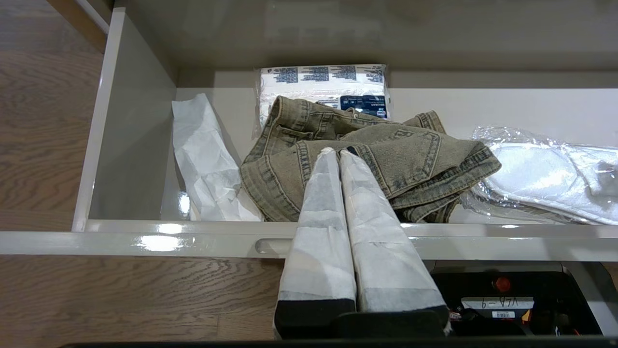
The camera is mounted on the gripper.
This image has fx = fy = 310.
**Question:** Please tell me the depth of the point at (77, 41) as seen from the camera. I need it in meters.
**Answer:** Approx. 1.023 m.

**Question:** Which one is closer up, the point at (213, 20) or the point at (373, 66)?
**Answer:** The point at (213, 20).

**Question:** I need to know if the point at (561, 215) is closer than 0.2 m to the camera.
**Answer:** No.

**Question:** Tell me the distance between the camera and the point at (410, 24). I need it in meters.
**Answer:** Approx. 0.409 m.

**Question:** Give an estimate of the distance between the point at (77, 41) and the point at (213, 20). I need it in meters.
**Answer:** Approx. 0.921 m.

